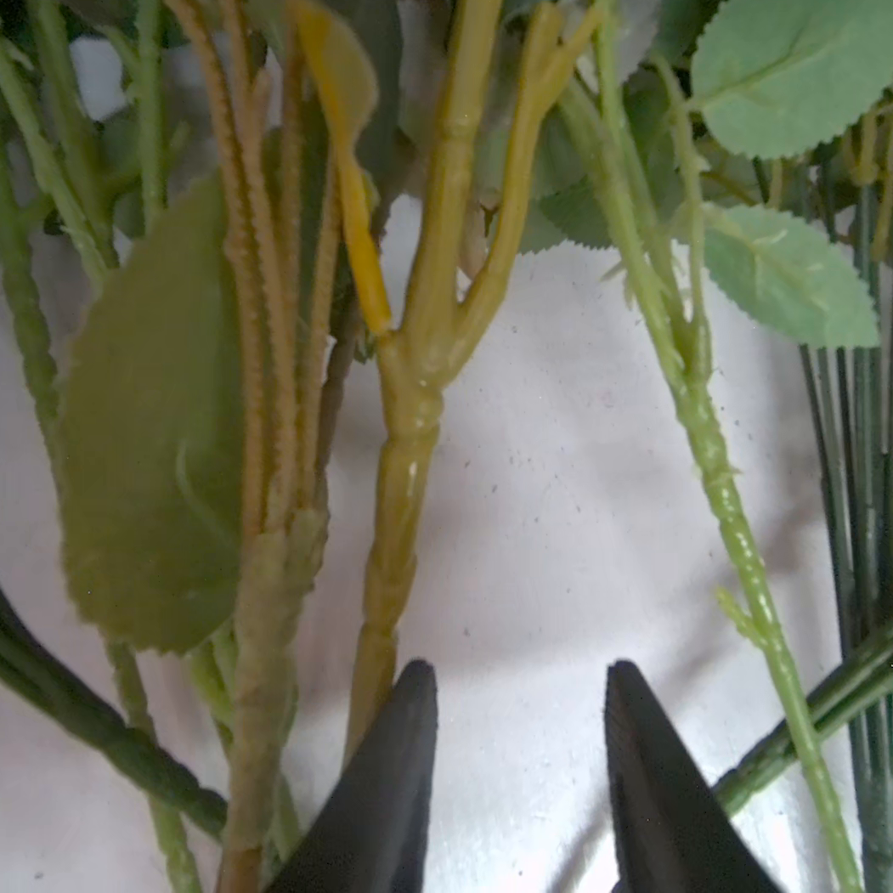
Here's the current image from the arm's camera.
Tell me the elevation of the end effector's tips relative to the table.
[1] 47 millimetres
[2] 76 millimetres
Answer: [1]
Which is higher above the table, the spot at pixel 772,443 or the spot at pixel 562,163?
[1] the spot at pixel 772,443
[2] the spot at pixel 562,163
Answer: [2]
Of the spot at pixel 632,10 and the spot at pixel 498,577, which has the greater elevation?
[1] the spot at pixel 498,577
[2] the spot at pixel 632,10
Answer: [2]
